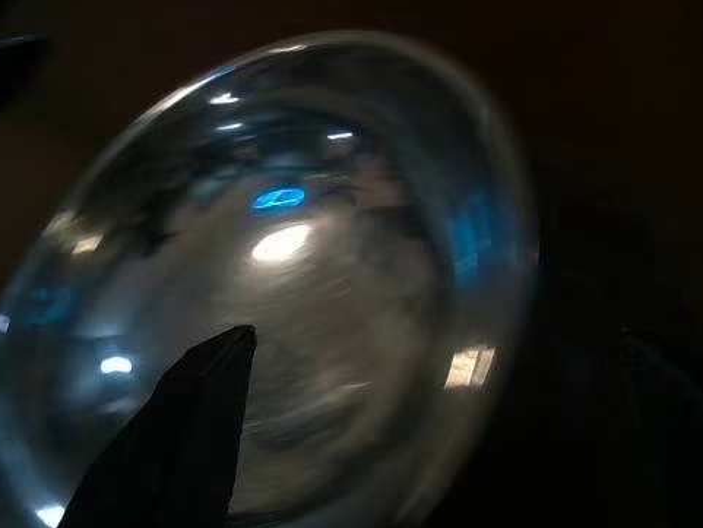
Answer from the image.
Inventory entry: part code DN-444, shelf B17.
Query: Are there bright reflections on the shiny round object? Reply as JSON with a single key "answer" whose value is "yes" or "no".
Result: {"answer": "yes"}
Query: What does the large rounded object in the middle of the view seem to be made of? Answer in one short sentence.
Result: It seems to be made of polished metal, such as stainless steel.
Query: i need the depth for the spot at [173, 370]
I need it in cm. Number only.
Result: 9.9
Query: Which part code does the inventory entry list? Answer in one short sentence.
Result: The part code listed is DN-444.
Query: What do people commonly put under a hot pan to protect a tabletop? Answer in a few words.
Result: A trivet or heat-proof mat
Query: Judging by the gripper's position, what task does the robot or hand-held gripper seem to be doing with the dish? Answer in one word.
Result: Grasping
